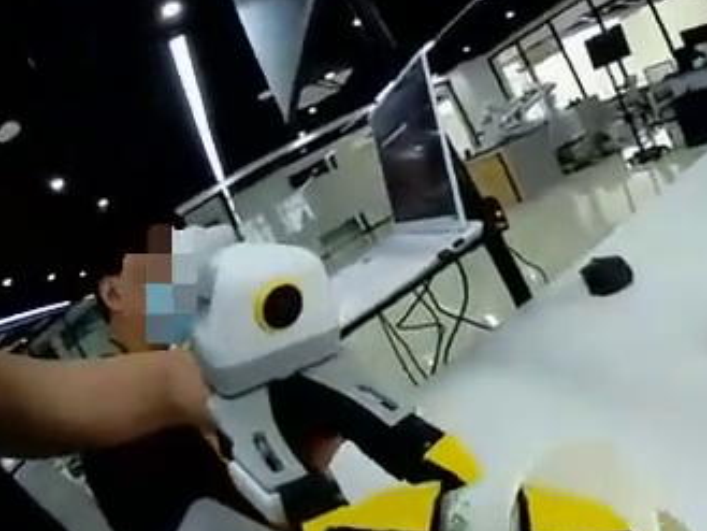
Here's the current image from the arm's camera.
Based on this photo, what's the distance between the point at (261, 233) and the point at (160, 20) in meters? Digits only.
3.61
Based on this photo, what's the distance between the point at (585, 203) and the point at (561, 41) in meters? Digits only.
2.53
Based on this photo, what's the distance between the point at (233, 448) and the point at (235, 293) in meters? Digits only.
0.07
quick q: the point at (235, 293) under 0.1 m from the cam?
no
